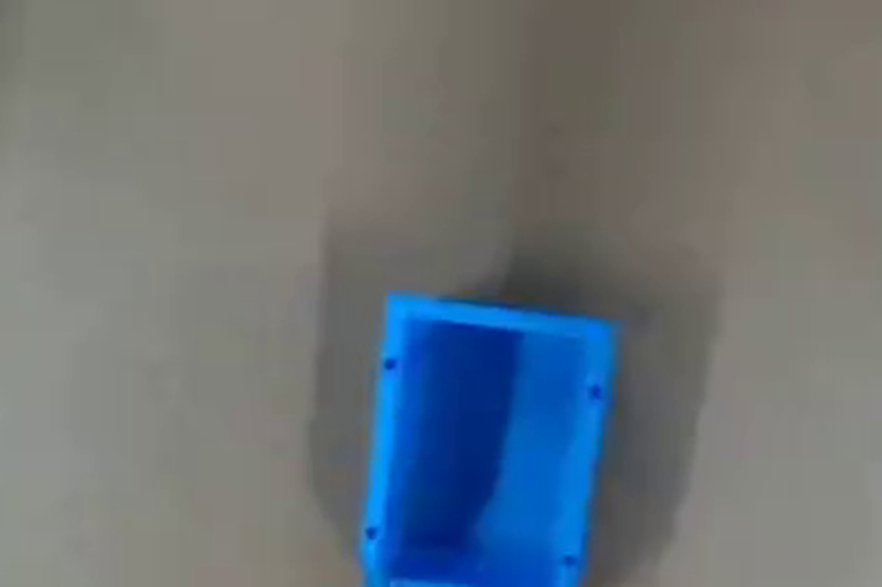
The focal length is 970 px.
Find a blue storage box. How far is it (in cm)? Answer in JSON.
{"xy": [493, 393], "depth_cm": 55.6}
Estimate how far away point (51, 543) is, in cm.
60.2
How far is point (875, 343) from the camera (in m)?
0.533
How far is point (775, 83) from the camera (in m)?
0.515
